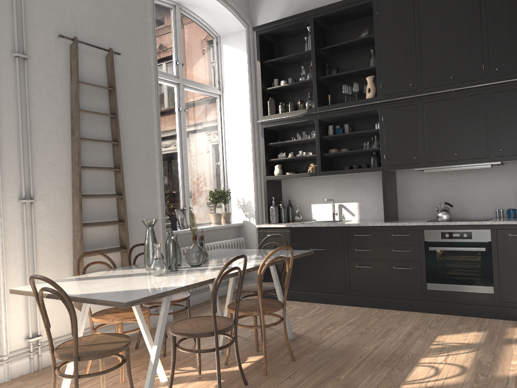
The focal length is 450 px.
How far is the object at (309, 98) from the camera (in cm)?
566.7
